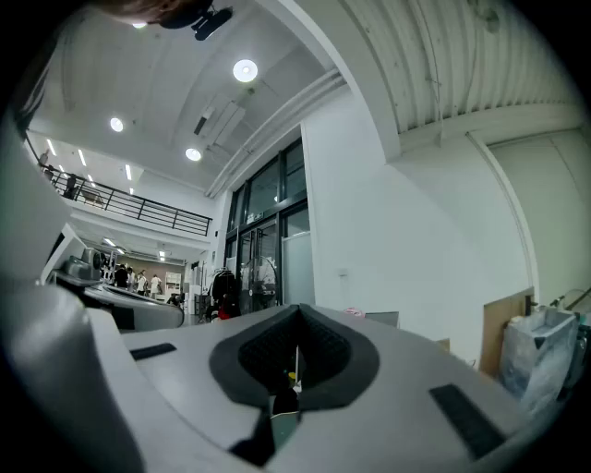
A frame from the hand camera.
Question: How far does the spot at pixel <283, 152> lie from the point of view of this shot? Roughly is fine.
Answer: It's roughly 340 cm from the lens.

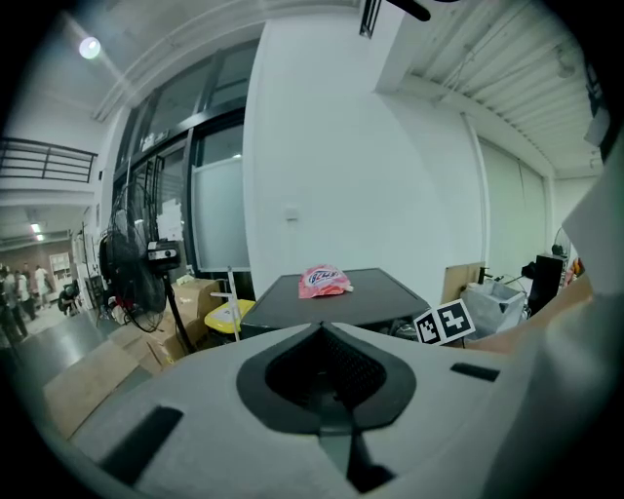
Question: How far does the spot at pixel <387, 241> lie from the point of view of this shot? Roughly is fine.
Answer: It's roughly 107 cm from the lens.

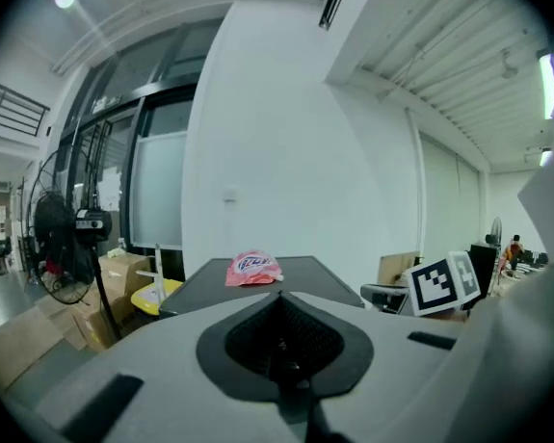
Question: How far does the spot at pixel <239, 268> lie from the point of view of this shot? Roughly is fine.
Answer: It's roughly 57 cm from the lens.

